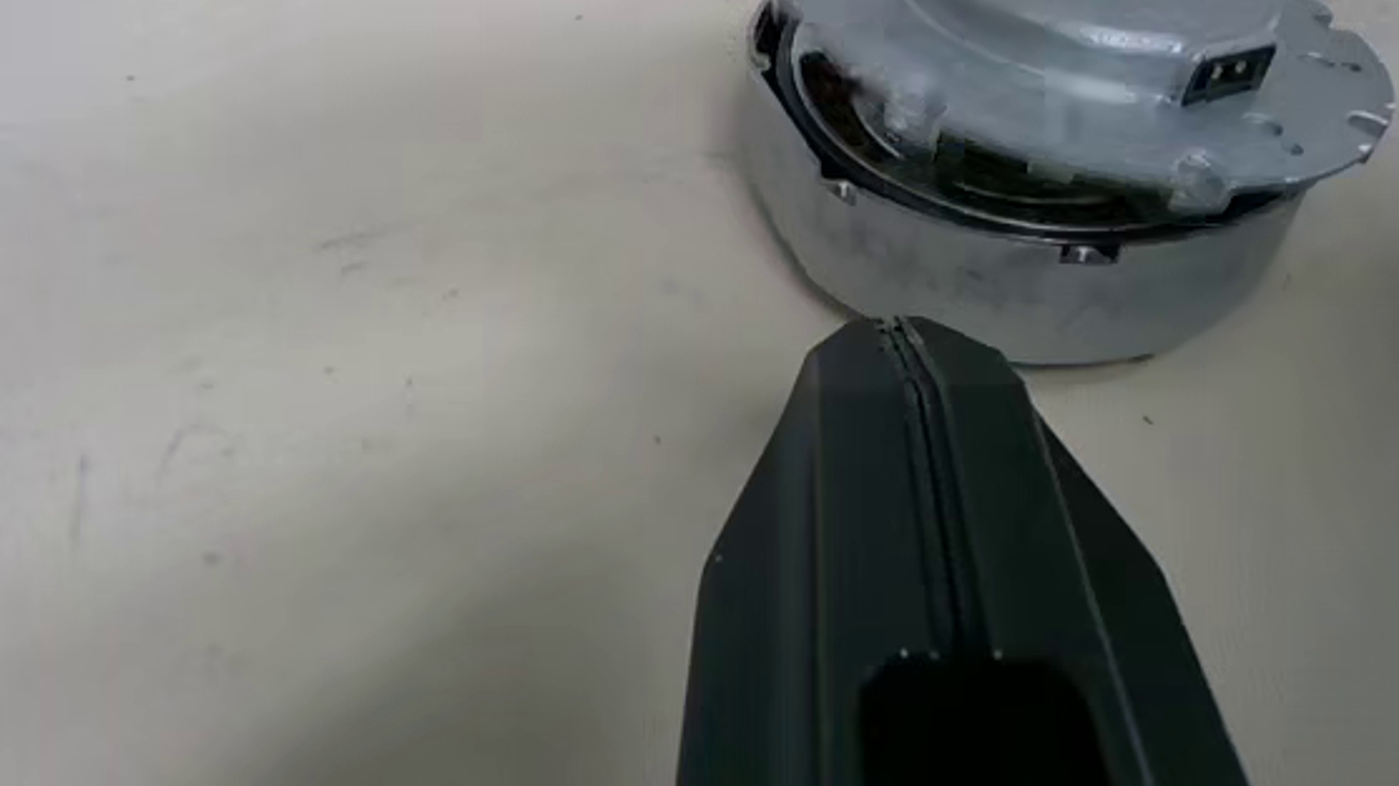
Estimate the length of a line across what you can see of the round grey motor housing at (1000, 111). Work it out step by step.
True size ≈ 8.0 cm
Opposite edges: (751, 33), (1298, 204)
Apparent size = sqrt((1298 - 751)^2 + (204 - 33)^2) = 573 px
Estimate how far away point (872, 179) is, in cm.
12.7
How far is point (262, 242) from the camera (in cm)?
14.6
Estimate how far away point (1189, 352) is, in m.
0.14
